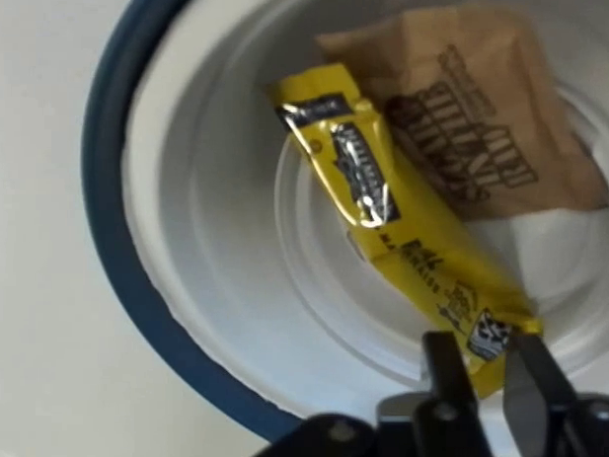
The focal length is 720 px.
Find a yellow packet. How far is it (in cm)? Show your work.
Position in the image: (402, 221)
Endpoints: (363, 258), (439, 196)
Apparent size = sqrt((439 - 363)**2 + (258 - 196)**2) = 98 px
Physical size ~ 2.2 cm
Distance = focal length * physical size / apparent size = 720 * 2.2 / 98 = 16.2 cm
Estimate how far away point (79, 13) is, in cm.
19.4
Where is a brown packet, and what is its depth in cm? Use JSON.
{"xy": [485, 114], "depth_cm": 13.7}
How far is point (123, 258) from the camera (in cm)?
17.0
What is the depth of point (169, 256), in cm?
16.9
